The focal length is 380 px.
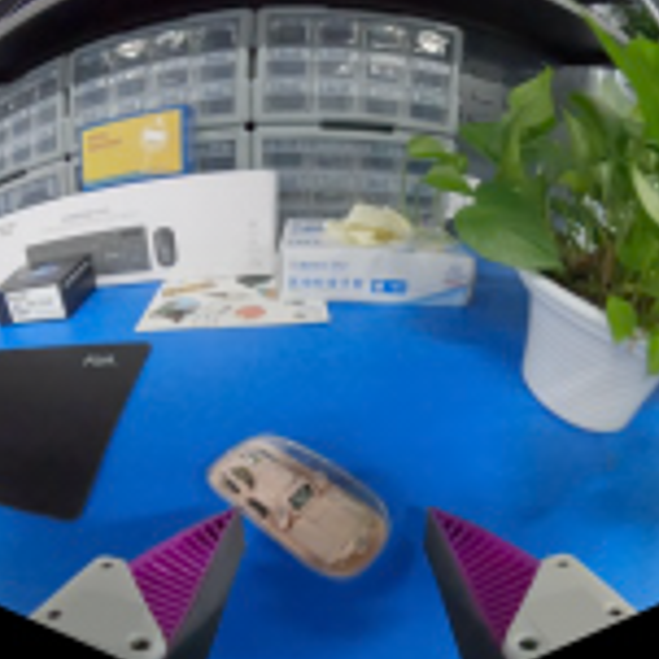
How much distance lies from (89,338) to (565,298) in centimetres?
44.7

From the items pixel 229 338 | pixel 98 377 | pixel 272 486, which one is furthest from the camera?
pixel 229 338

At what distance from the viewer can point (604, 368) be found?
228mm

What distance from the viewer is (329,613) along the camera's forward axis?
0.488 feet

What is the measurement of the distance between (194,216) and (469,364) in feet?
1.194

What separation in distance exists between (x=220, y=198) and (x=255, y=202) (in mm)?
44

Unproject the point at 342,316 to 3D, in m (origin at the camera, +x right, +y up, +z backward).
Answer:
(0.014, 0.015, -0.414)

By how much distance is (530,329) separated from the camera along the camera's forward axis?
0.309 meters

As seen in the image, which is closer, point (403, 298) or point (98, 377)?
point (98, 377)

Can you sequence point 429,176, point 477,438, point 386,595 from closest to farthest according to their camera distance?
point 386,595, point 477,438, point 429,176

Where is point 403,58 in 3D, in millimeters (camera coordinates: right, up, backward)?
(101, 378, -420)

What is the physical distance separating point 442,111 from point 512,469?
1.549 feet

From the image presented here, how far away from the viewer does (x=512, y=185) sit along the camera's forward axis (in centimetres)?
24.0

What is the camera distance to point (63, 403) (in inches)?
10.51

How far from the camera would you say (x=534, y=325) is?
297mm

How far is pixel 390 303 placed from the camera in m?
0.443

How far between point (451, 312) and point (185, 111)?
1.347 feet

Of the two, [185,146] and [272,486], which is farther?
[185,146]

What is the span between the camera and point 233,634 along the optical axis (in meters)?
0.134

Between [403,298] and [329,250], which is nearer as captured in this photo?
[329,250]

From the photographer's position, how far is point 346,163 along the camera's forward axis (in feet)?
1.637

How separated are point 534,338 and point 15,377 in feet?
1.656

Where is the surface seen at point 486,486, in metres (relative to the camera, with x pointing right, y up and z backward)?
(0.104, -0.101, -0.220)
